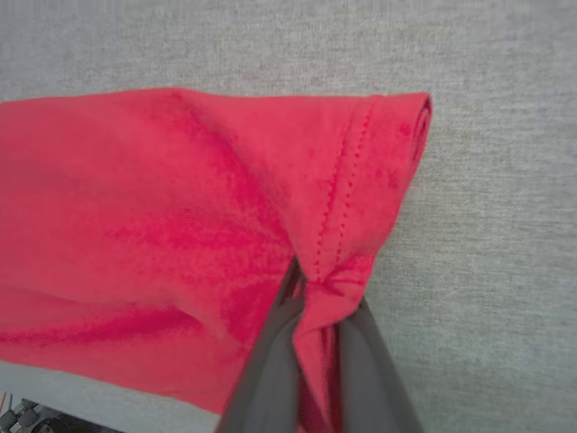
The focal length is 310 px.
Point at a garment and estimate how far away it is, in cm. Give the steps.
Pixel: (123, 191)
Edges: (159, 393), (165, 88)
Apparent size = sqrt((165 - 159)**2 + (393 - 88)**2) = 305 px
Actual size ~ 13.3 cm
Depth = focal length * actual size / apparent size = 310 * 13.3 / 305 = 13.5 cm
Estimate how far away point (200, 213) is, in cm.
12.3
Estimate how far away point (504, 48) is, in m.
0.106
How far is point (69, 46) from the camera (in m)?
0.153
